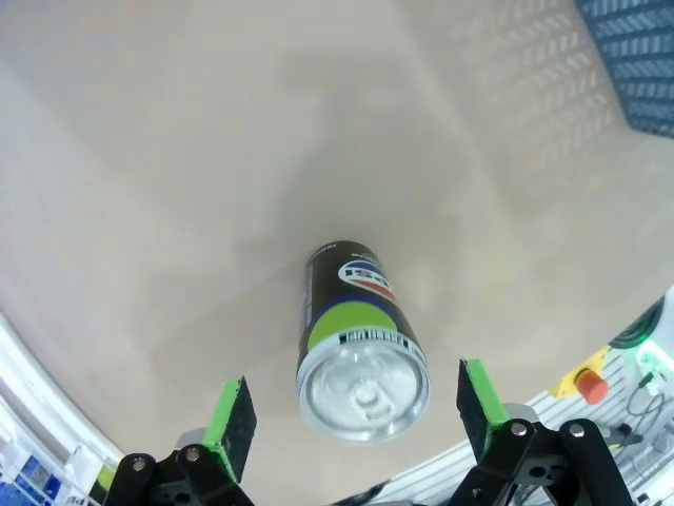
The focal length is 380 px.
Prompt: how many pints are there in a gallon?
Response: there are 8 pints in a gallon.

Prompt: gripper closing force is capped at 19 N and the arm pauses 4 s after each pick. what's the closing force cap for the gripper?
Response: 19 N

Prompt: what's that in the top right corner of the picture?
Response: it looks like part of a blue plastic basket with holes in its sides.

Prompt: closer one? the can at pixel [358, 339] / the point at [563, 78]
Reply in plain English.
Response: The can at pixel [358, 339] is in front.

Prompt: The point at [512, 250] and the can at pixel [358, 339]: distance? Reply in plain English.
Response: It's about 19.1 cm.

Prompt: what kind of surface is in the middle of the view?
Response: it's a plain, smooth beige surface with some soft shadows on it.

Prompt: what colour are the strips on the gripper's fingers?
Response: the strips on the fingers are bright green.

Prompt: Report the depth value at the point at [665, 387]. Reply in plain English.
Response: Roughly 48.7 cm.

